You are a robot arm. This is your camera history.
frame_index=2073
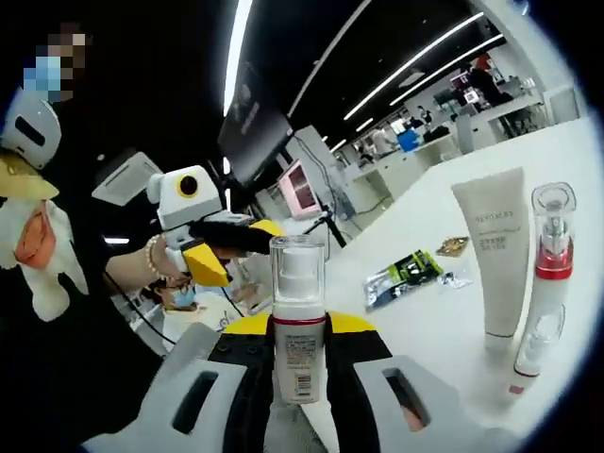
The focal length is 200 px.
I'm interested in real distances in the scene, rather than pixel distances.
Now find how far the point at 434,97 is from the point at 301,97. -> 346 centimetres
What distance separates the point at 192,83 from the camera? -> 165 centimetres
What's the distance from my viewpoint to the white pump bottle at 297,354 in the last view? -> 9 centimetres
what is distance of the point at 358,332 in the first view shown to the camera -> 8 centimetres
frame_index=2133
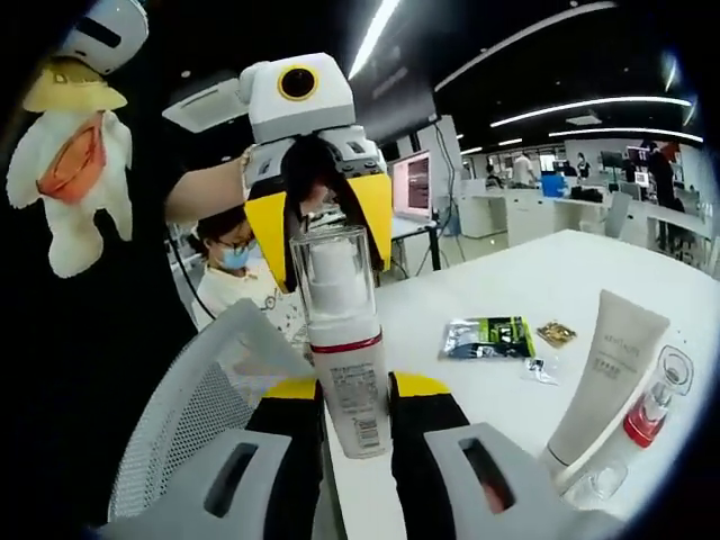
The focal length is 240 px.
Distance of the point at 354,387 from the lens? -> 9 centimetres
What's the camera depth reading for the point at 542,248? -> 67 centimetres
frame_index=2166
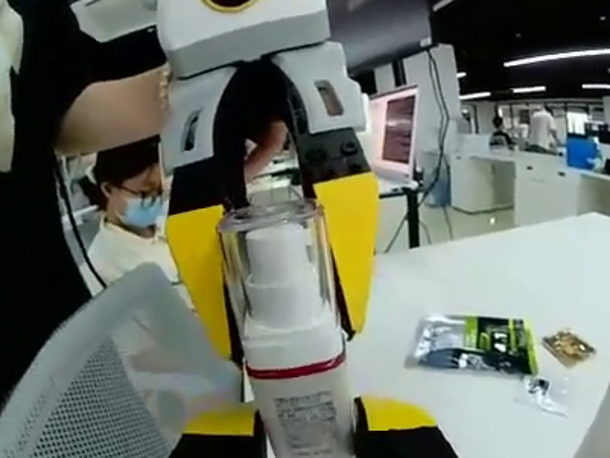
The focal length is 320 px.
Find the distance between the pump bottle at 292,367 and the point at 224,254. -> 3 centimetres
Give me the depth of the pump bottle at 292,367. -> 8 centimetres
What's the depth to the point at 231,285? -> 8 centimetres
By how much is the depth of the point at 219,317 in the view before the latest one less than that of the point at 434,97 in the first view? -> 313 centimetres
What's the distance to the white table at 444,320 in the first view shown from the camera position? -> 20 centimetres
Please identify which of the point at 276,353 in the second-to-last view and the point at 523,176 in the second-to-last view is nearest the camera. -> the point at 276,353 in the second-to-last view
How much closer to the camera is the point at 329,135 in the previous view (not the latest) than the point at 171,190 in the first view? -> 4 centimetres
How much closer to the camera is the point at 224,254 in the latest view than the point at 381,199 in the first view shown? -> 363 centimetres
